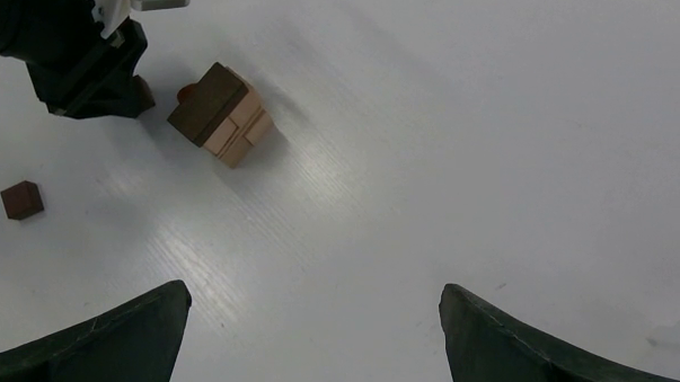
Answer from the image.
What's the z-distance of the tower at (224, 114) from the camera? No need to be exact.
340 mm.
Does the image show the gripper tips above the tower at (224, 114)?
No.
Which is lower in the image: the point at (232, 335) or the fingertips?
The point at (232, 335).
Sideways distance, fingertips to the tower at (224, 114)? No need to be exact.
76 mm to the left.
